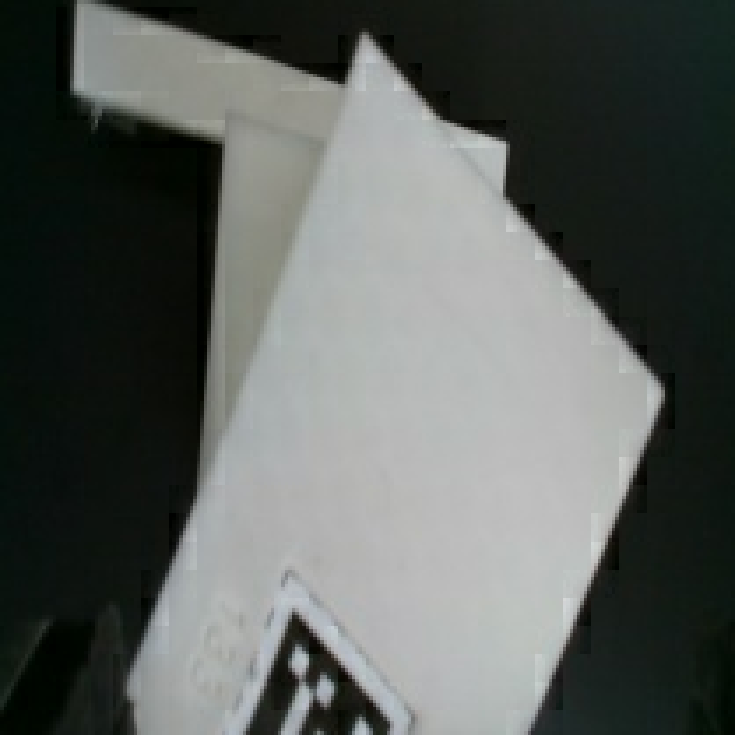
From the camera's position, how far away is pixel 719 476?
0.283m

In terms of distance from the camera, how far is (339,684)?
0.093 meters

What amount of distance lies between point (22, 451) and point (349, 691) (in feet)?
0.707

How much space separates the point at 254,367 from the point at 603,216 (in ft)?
0.735

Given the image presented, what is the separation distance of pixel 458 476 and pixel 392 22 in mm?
186

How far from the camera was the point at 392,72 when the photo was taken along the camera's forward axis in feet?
0.280

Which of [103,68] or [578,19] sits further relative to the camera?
[578,19]

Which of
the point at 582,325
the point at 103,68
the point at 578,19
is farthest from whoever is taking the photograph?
the point at 578,19

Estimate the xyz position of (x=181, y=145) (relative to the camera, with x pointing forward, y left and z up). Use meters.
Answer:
(0.246, 0.082, 0.055)

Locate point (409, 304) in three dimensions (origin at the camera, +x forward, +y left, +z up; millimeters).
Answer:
(88, -7, 6)

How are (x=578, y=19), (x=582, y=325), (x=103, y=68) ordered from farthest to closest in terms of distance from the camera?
(x=578, y=19), (x=103, y=68), (x=582, y=325)

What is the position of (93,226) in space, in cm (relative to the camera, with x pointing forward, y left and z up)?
(24.4, 12.0, 3.5)

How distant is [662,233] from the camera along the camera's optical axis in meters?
0.270

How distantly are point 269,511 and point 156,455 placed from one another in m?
0.183

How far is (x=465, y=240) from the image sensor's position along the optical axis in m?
0.088

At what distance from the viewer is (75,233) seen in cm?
24.4

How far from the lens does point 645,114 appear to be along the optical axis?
26.4 cm

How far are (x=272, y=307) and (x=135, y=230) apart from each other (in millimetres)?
183

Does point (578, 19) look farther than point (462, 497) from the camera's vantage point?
Yes

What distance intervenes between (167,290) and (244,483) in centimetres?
17.7

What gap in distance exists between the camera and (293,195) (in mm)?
119

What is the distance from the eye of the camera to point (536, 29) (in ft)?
0.837

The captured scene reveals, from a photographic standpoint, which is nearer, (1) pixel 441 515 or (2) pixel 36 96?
(1) pixel 441 515
